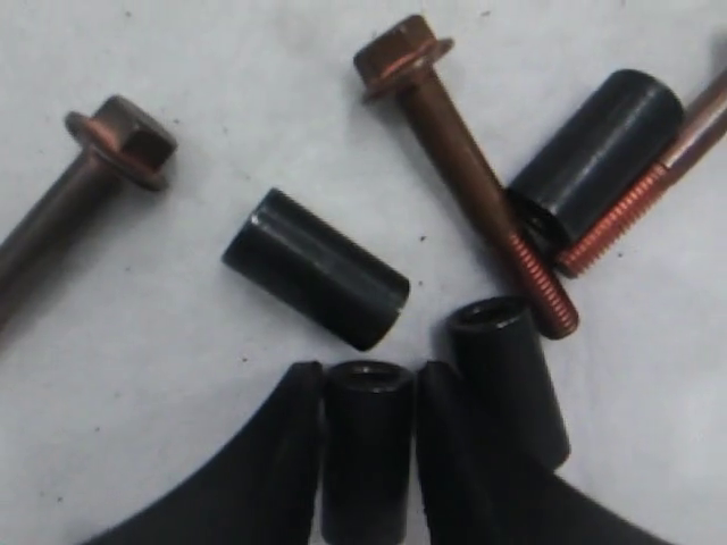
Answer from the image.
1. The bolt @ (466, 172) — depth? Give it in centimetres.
11.1
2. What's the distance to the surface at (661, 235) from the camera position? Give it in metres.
0.130
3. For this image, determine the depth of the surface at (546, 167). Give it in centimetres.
10.9
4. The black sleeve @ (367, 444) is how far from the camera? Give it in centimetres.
10.7
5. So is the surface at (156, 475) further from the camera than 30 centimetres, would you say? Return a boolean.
False
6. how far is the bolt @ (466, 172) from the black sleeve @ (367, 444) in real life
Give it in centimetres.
5.7
